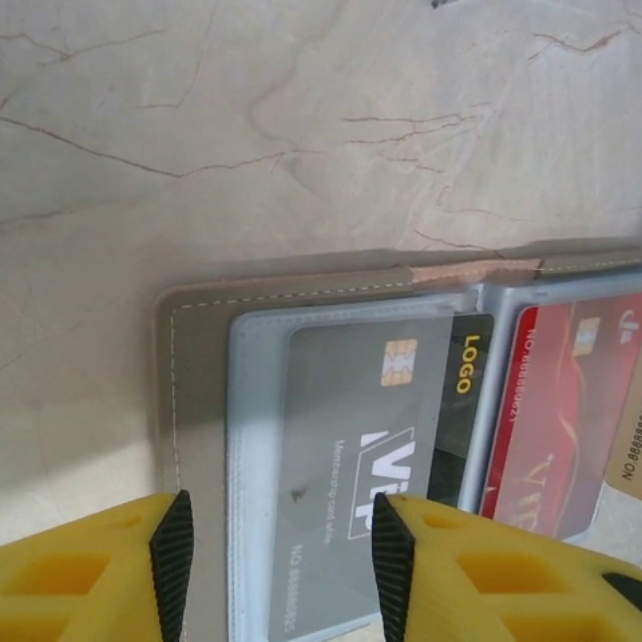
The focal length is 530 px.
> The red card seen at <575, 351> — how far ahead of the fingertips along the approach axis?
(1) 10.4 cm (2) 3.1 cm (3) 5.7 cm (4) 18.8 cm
3
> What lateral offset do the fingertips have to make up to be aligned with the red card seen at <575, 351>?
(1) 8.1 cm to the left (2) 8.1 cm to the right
2
